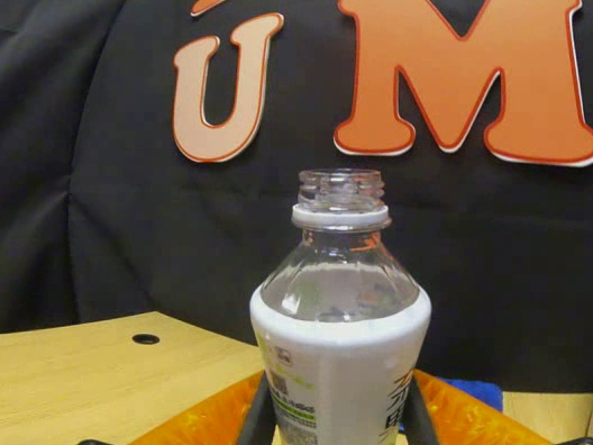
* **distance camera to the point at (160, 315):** 72.5 centimetres.
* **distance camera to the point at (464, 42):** 40.0 centimetres.
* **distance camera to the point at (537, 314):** 37.8 centimetres.
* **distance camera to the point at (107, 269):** 79.3 centimetres.
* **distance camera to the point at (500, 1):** 36.6 centimetres.
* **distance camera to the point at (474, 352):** 42.1 centimetres.
